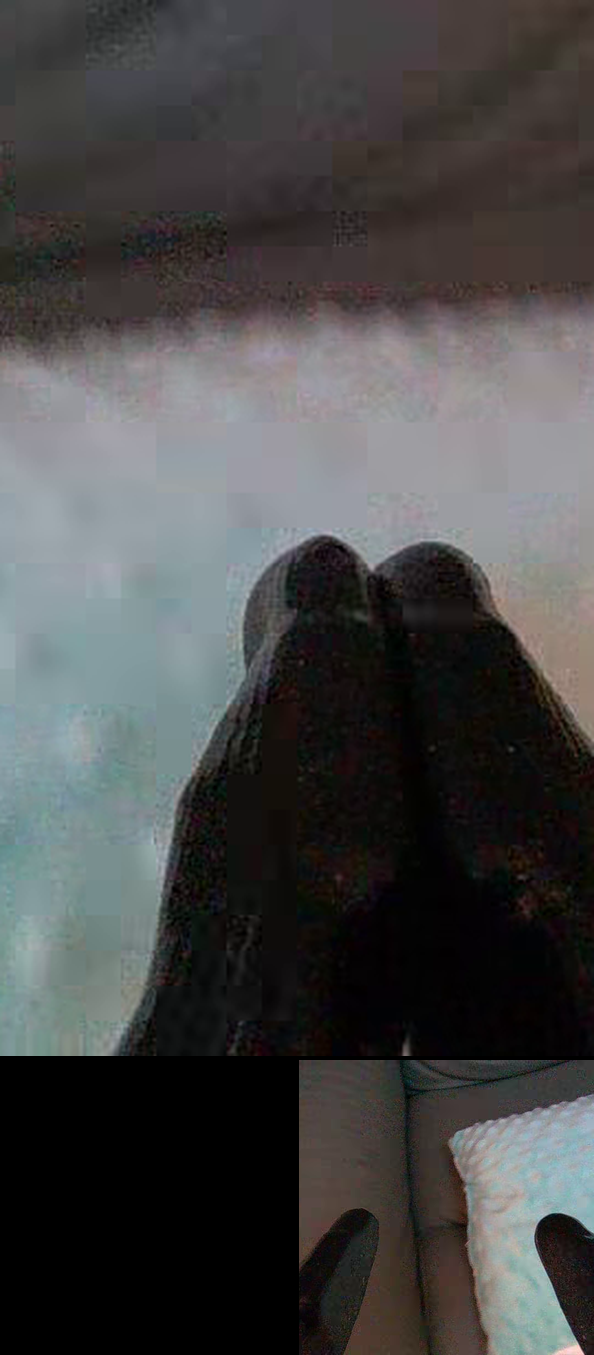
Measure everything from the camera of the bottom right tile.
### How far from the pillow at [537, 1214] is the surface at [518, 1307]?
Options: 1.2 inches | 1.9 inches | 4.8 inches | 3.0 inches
3.0 inches

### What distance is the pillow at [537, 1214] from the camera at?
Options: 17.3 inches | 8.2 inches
8.2 inches

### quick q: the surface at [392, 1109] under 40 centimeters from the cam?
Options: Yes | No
Yes

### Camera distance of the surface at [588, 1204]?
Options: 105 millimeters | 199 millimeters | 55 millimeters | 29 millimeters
199 millimeters

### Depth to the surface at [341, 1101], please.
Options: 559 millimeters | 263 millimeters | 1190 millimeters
263 millimeters

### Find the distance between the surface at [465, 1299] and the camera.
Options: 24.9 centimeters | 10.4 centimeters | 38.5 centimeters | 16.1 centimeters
24.9 centimeters

